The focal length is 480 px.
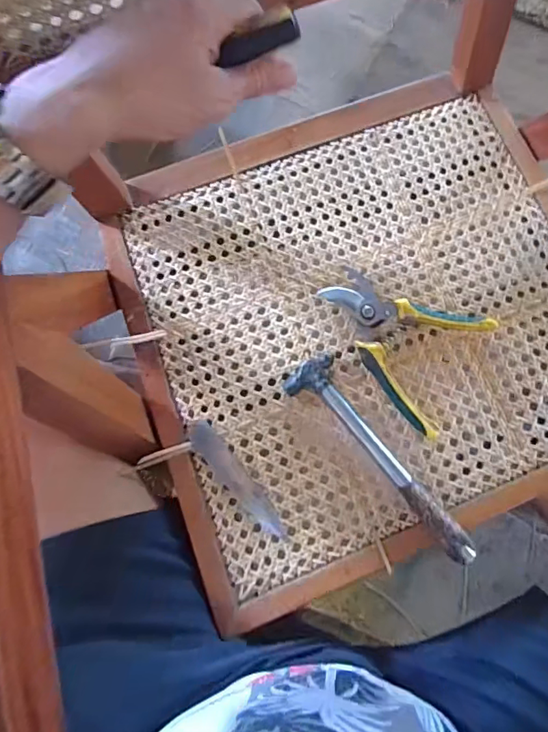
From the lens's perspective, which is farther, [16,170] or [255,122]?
[255,122]

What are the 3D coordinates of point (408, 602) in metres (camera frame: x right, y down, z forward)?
(0.236, 0.382, 0.891)

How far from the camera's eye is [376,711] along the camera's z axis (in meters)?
0.365

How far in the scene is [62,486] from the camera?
1.540 ft

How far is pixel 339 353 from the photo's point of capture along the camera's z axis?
0.519 metres

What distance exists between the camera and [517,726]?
472 mm

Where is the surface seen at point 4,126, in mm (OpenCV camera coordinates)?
(-124, -113, 224)

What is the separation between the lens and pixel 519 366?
495mm

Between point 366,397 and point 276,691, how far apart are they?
246 millimetres

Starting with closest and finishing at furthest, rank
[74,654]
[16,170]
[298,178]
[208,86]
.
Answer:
[16,170] → [208,86] → [74,654] → [298,178]

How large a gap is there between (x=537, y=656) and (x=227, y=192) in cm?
54.9

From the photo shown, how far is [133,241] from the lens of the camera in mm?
550

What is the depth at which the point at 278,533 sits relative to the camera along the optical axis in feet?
1.693

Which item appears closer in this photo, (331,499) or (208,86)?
(208,86)

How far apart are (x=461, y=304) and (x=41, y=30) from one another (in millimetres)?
448

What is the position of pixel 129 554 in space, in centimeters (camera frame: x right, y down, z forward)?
(-13.4, 17.1, 53.8)

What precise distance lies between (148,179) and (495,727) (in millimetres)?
634

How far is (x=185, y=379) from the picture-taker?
534 millimetres

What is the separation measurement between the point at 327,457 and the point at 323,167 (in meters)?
0.322

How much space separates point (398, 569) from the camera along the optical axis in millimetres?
895

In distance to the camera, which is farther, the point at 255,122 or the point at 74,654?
the point at 255,122

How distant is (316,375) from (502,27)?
1.387ft

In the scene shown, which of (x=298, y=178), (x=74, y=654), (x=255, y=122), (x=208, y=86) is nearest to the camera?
(x=208, y=86)
